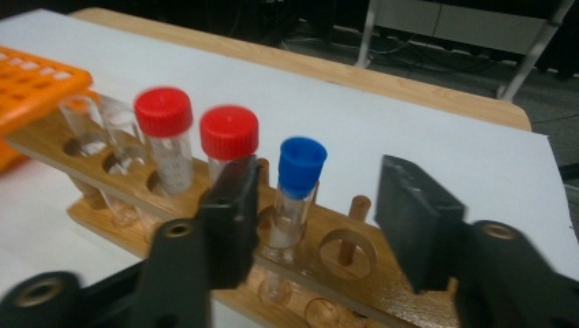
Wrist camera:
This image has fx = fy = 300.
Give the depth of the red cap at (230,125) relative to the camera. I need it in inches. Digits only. 4.0
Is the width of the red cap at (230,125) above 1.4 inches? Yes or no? no
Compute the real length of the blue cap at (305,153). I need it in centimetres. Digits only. 2.2
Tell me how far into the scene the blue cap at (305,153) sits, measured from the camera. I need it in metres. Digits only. 0.104
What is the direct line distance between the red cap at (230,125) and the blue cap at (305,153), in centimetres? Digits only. 2.8
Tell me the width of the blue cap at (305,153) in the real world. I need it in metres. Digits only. 0.014
